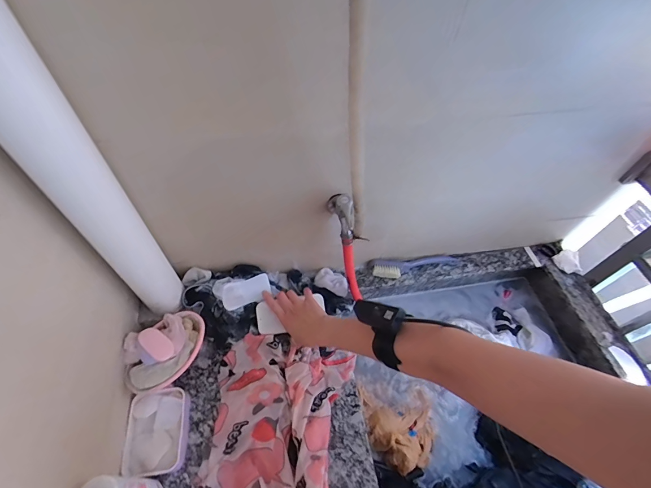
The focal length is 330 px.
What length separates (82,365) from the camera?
0.475 m

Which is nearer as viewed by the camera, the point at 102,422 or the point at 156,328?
the point at 102,422

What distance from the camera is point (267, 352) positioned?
653 millimetres

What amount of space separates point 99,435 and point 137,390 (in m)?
0.082

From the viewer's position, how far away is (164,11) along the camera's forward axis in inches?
25.80

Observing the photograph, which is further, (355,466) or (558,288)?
(558,288)

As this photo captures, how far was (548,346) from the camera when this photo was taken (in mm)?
845

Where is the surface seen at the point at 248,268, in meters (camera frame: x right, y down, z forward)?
(-0.162, 0.052, 0.704)

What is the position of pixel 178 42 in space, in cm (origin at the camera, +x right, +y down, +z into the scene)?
(-29.8, -40.9, 67.9)

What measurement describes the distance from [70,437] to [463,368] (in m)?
0.497

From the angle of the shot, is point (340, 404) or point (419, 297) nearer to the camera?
point (340, 404)

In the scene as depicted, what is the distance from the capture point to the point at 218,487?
0.532m

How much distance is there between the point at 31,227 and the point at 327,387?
1.690 feet

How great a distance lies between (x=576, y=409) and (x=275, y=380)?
48.0 centimetres

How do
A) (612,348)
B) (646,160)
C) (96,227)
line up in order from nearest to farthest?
1. (96,227)
2. (646,160)
3. (612,348)

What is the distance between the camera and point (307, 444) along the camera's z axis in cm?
55.7

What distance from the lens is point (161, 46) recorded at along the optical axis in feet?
2.235

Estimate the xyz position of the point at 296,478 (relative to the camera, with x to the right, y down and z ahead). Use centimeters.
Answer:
(-4.6, 37.5, 53.6)

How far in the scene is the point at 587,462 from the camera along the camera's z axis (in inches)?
9.69

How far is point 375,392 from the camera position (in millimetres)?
767

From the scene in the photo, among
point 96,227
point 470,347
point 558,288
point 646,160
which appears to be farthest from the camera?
point 558,288

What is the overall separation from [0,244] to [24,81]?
0.176 metres

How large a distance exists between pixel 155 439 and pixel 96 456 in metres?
0.100
